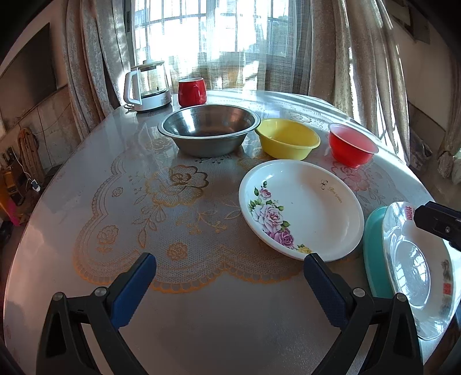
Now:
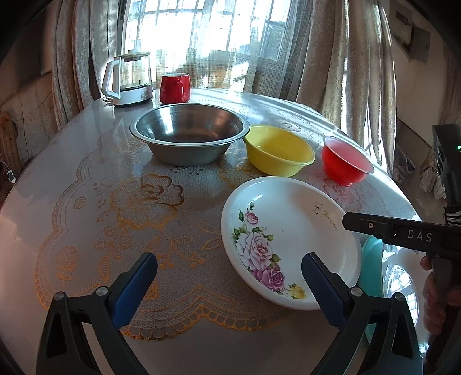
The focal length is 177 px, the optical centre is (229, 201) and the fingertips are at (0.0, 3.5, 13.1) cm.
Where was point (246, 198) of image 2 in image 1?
[259, 178]
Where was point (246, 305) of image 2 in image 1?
[262, 261]
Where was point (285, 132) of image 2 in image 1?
[294, 123]
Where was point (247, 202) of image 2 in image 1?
[260, 181]
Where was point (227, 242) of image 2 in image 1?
[245, 212]
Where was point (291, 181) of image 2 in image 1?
[299, 163]
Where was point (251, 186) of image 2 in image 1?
[262, 168]
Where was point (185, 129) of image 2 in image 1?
[205, 127]
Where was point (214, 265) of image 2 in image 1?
[234, 230]
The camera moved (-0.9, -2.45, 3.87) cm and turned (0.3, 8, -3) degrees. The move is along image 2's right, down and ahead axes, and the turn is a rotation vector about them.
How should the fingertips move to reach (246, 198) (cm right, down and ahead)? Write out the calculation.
Same point in image 1: (259, 178)
Lens distortion: small
With the camera's turn undone = (259, 178) rotated by (-0.3, -8, 3) degrees = (235, 180)
Disparity in y = 180 − 198 = -18 px
Pixels from centre = 180 − 201 = -21 px
Depth = (focal length × move down − pixels from centre × move ahead) ÷ disparity = (177 × (-2.45) − (-21) × 3.87) ÷ (-18) = (-433.65 − (-81.27)) ÷ (-18) = -352.38 ÷ (-18) = 19.6 cm
Right of the camera = (x − centre x) × depth ÷ focal length = (246 − 229) × 19.6 ÷ 177 = 1.9 cm
Down from the camera = (y − centre y) × depth ÷ focal length = (198 − 201) × 19.6 ÷ 177 = -0.3 cm
Offset = (right, down, depth) − fingertips = (1.9, -0.3, 19.6) − (0.0, 3.5, 13.1) = (1.9, -3.8, 6.5) cm
Between the fingers? no
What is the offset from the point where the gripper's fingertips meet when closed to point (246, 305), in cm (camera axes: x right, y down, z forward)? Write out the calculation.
Same point in image 1: (262, 261)
Lens distortion: too large to triangulate
Depth by eye ≈ 12.7 cm
Right of the camera ≈ 1.4 cm
Down from the camera ≈ 8.6 cm
Offset = (right, down, depth) − fingertips = (1.4, 8.6, 12.7) − (0.0, 3.5, 13.1) = (1.4, 5.1, -0.4) cm
Between the fingers? no
